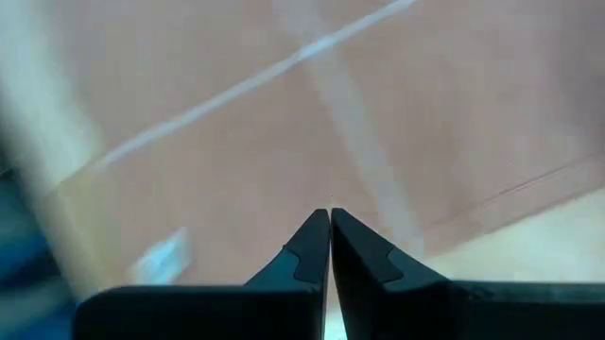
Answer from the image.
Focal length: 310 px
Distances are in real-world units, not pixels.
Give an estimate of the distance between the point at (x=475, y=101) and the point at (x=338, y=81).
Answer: About 8.4 centimetres apart.
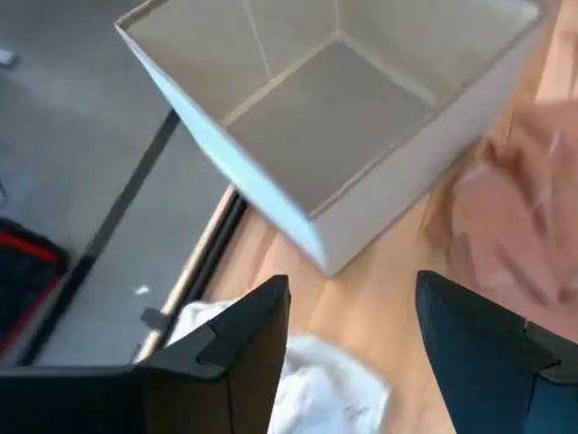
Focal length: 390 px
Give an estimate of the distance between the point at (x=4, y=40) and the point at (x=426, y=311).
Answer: About 286.8 centimetres apart.
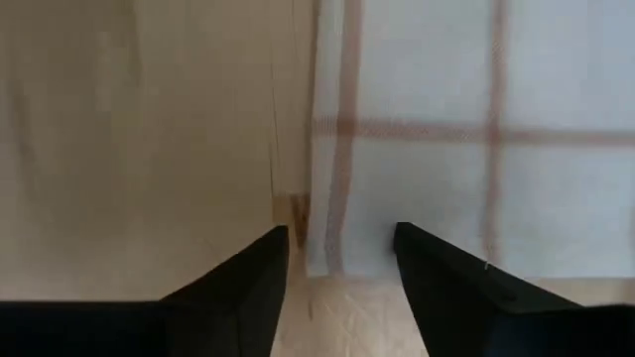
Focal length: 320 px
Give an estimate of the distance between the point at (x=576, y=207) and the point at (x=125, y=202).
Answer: About 17.4 centimetres apart.
